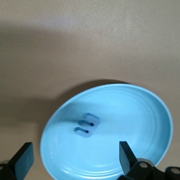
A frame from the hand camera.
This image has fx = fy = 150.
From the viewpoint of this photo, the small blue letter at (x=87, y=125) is 0.212 m away.
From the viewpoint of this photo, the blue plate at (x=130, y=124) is 0.233 m away.
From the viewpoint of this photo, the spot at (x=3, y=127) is 0.202 m away.
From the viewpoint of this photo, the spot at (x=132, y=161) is 0.114 m away.
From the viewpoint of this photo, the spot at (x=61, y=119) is 0.202 m away.
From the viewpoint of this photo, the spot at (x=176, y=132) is 0.262 m away.
